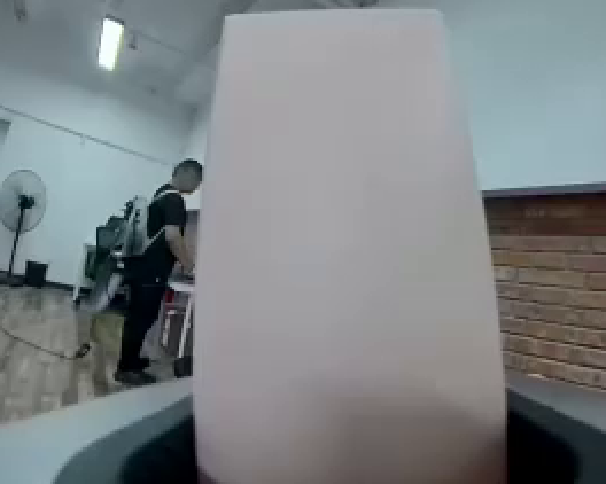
Question: What is the distance between the camera and the folder at [343, 313], in mm?
Answer: 75

Question: How far is the folder at [343, 313] away from the surface at [492, 203], in mm?
Answer: 1359

Question: What distance separates the surface at [584, 143] from the camera, in mm?
Answer: 825

Question: What distance separates the surface at [311, 205] from the camera, in mm?
Answer: 80

Question: Checking: how far is the surface at [356, 393] from my camera right now, in mm?
Answer: 74

Question: does the surface at [570, 326] sit further than 1700 mm away from the lens
(yes/no)
Answer: No.

Question: Quick one: depth of the surface at [267, 324], in mm?
Answer: 78

Question: In the actual world, the surface at [311, 205] is how far from the surface at [584, 143], in mm?
Answer: 1172

